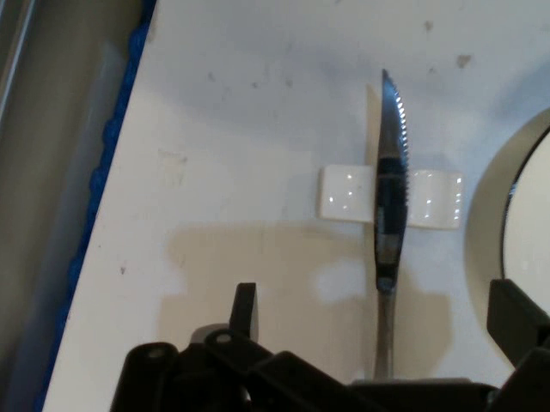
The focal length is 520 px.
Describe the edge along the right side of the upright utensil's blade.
The edge is serrated, with a row of small teeth.
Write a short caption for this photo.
Knife on a white rest
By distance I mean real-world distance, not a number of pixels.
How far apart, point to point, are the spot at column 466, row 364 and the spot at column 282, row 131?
0.166 metres
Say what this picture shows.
A knife lies across a small glossy white rest on a white surface, with part of a round dark-rimmed white object at the right and black gripper parts at the bottom.
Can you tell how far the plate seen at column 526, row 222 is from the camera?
0.261 metres
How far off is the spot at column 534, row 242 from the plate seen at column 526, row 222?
0.012 metres
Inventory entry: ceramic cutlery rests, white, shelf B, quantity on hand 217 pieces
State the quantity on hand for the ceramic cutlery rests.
There are 217 pieces on hand.
